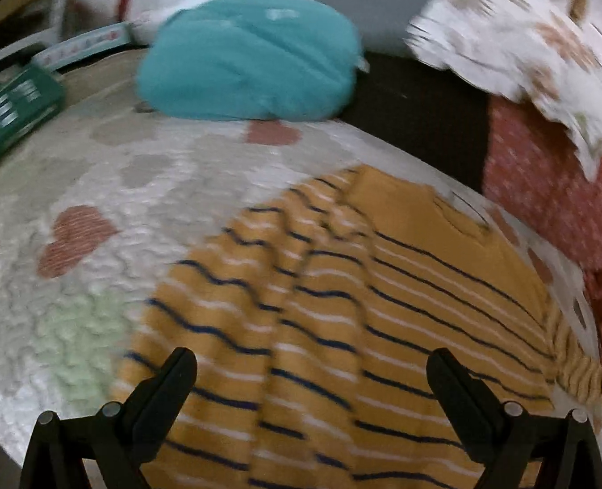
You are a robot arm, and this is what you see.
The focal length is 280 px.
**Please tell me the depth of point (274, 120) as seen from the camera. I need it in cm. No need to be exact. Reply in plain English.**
The distance from the camera to point (274, 120) is 42 centimeters.

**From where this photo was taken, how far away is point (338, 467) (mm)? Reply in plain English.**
Looking through the camera, point (338, 467) is about 135 millimeters away.

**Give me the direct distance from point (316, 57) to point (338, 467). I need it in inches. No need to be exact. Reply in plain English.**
From point (316, 57) to point (338, 467) it is 19 inches.

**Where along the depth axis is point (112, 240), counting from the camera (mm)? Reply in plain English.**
The camera is separated from point (112, 240) by 215 millimeters.

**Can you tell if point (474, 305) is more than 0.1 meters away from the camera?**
yes

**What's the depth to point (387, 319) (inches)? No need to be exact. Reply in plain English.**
Point (387, 319) lies at roughly 9 inches from the camera.

